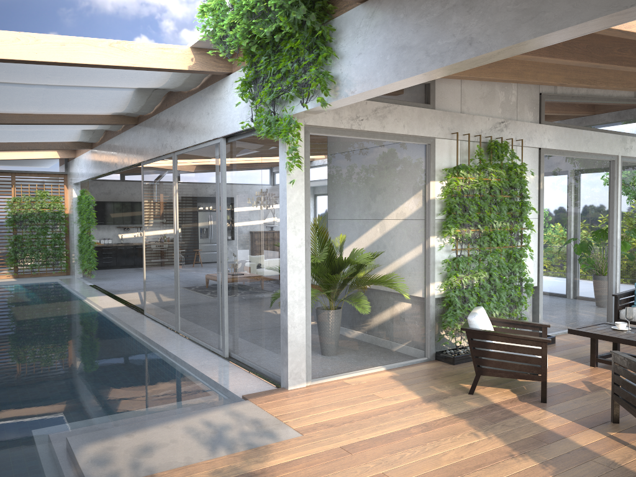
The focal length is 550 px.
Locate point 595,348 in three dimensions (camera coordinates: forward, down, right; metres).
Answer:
(6.24, 1.24, 3.15)

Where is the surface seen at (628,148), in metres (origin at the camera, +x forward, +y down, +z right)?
(8.75, -1.43, 4.94)

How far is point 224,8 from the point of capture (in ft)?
16.8

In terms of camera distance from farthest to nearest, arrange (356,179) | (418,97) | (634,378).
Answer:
(418,97), (356,179), (634,378)

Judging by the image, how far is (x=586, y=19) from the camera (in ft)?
9.12

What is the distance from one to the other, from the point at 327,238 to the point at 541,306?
12.1ft

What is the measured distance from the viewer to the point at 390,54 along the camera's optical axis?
4053 mm

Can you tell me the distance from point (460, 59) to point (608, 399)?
3.62 m

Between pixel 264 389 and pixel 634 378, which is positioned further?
pixel 264 389

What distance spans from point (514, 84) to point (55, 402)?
6596 mm

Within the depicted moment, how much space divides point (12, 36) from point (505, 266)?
6.02 metres

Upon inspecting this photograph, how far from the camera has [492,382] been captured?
5716mm

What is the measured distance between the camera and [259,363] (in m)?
6.23

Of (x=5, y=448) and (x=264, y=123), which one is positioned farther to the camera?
(x=264, y=123)

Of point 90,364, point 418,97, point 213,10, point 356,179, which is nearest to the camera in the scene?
point 213,10

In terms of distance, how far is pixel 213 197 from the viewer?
7046mm

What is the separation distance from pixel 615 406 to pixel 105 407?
4574 mm

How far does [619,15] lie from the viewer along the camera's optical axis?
2700 mm

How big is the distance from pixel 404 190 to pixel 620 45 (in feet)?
9.27

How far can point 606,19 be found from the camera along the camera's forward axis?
2.75m

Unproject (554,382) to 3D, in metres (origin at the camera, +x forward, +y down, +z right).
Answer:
(5.70, 1.49, 2.45)

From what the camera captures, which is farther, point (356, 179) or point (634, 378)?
point (356, 179)

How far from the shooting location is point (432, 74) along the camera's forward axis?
3816mm
